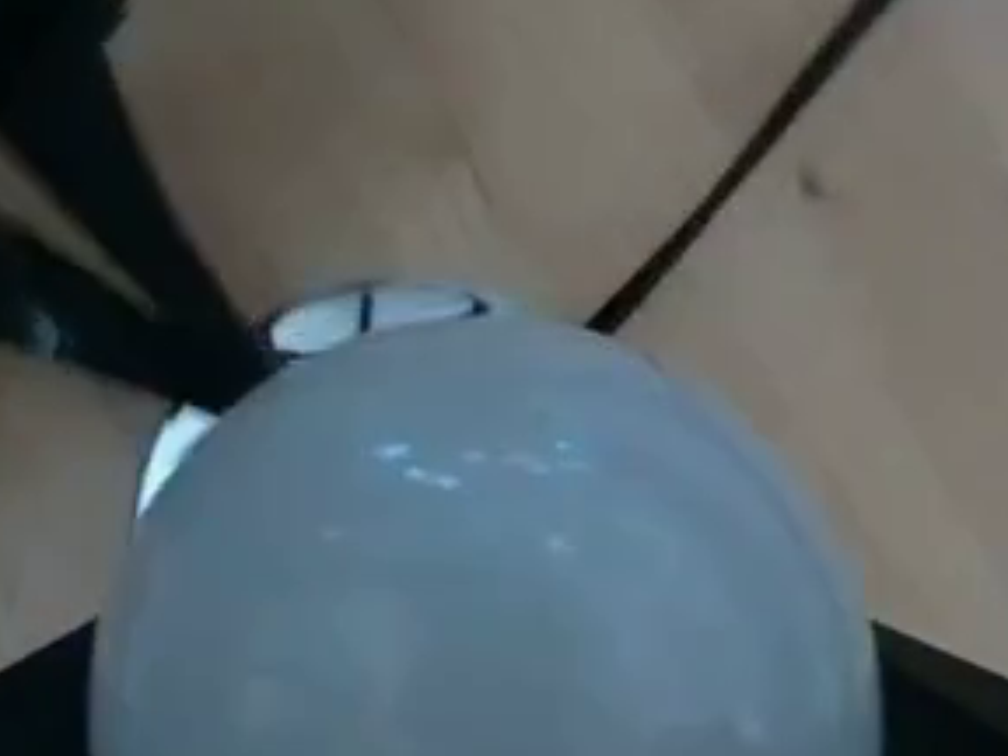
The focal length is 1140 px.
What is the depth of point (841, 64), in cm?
21.8
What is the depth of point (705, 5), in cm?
21.9
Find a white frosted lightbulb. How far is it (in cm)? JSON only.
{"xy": [488, 691], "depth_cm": 7.6}
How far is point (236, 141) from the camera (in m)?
0.22
